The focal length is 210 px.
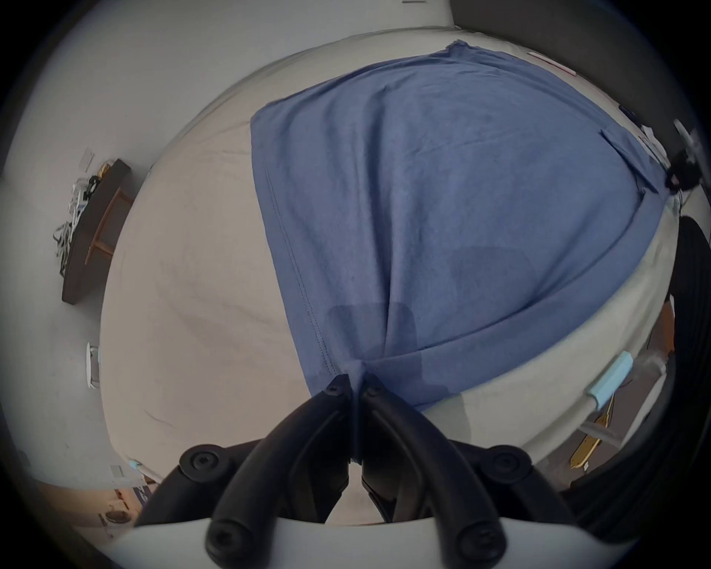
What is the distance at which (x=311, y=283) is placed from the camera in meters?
0.136

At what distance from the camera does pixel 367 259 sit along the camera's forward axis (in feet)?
0.434

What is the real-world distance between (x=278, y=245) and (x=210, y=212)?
14.1 centimetres

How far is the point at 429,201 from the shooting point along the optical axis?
0.436 ft

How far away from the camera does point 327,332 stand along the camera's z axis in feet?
0.405

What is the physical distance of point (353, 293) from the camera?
0.130 m

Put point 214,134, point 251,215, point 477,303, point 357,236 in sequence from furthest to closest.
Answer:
point 214,134 → point 251,215 → point 357,236 → point 477,303

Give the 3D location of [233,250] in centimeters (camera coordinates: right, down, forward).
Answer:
(-11.3, -3.2, 17.2)

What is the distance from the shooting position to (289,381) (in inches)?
4.82

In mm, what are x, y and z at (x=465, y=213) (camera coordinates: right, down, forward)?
(75, -49, 126)

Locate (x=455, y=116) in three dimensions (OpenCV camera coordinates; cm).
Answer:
(10.5, -17.8, 15.8)

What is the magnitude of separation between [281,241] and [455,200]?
5.21 inches

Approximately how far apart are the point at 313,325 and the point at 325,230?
0.222 ft

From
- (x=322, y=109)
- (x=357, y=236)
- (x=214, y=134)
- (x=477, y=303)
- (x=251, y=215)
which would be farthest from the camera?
(x=214, y=134)

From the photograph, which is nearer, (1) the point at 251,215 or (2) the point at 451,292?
(2) the point at 451,292

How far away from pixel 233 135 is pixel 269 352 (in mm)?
410

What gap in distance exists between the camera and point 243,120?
315mm

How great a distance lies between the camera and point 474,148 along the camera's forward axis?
0.141 m

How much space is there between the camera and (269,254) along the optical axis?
0.513 feet

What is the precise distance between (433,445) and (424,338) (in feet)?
0.218

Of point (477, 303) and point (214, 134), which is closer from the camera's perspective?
point (477, 303)

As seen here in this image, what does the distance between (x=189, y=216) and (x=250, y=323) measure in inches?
8.72

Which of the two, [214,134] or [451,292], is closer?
[451,292]
